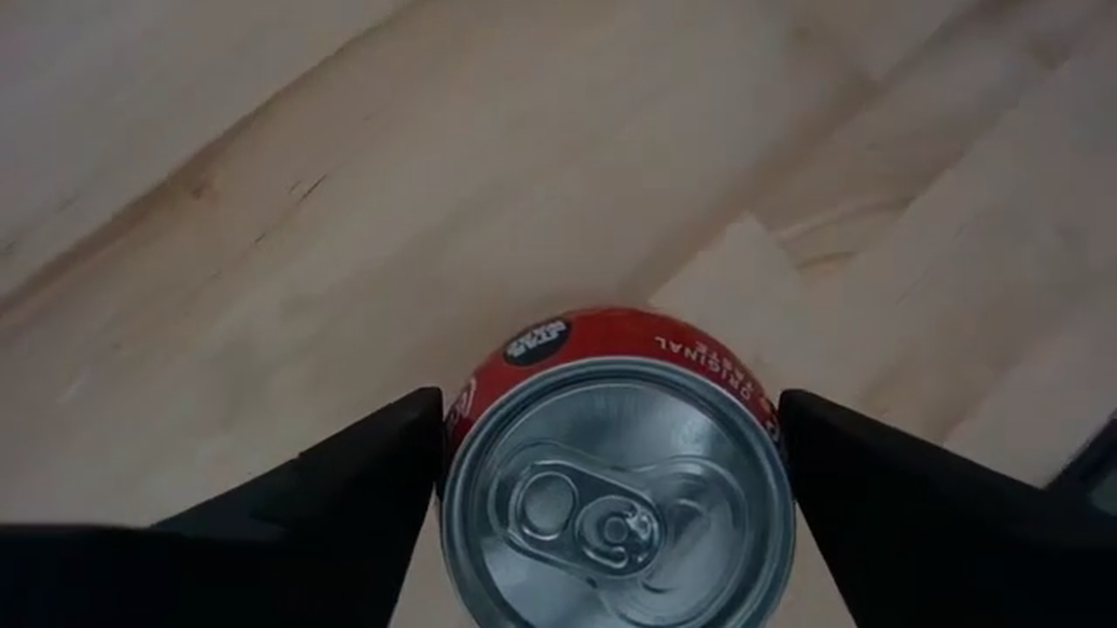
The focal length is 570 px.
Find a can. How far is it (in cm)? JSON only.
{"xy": [615, 480], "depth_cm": 9.0}
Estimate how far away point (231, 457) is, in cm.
19.2
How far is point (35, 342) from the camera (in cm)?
17.9
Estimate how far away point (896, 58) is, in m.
0.240
